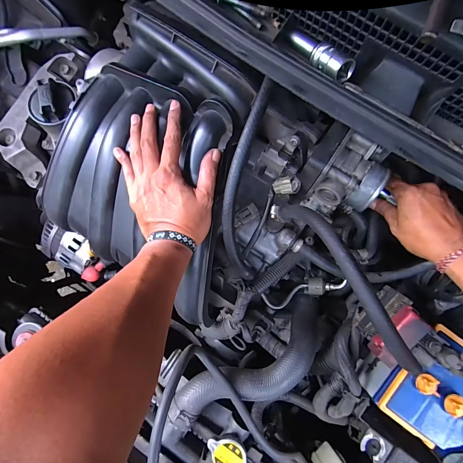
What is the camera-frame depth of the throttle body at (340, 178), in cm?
37.6
